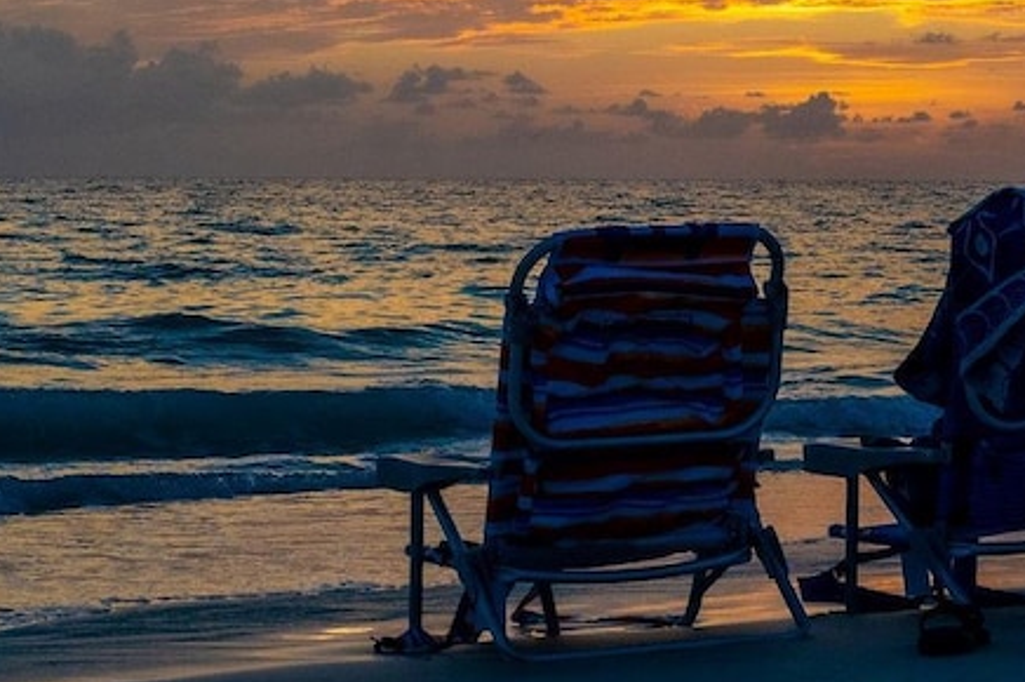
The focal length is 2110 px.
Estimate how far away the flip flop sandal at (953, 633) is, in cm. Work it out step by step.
Edges: (916, 634), (990, 634)
True span ≈ 18.7 cm
Span in pixels = 990 - 916 = 74 px
Depth = focal length · true span / span in pixels = 2110 · 18.7 / 74 = 533.2 cm
